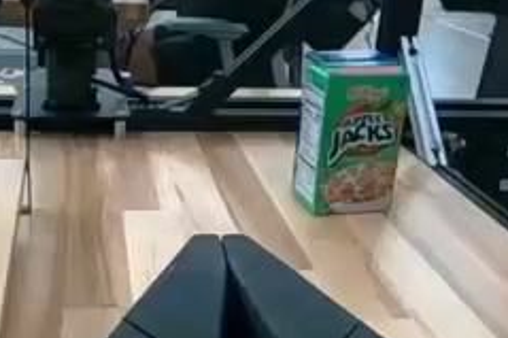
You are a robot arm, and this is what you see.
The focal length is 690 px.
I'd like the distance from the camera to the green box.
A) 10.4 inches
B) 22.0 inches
B
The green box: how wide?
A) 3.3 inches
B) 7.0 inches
A
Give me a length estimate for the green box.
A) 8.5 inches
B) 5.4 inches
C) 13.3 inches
B
